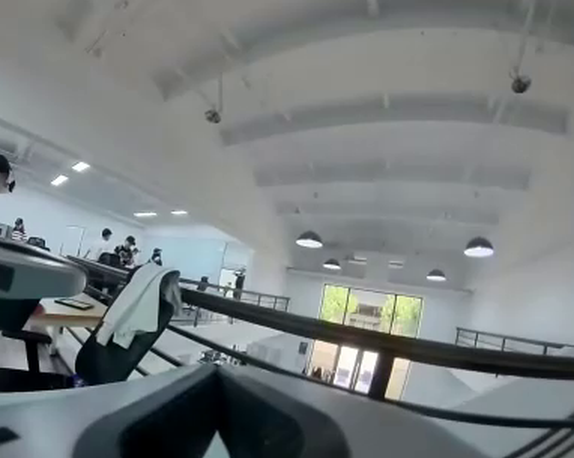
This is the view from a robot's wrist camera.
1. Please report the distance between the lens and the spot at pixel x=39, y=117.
Maybe 144.2 centimetres.
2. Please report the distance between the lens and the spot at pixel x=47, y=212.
Maybe 324.2 centimetres.
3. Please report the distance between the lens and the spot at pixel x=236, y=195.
Maybe 493.7 centimetres.
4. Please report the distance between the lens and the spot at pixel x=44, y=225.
Maybe 314.4 centimetres.
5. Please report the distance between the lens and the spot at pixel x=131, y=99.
Maybe 253.5 centimetres.
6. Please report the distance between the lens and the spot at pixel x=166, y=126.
Maybe 313.8 centimetres.
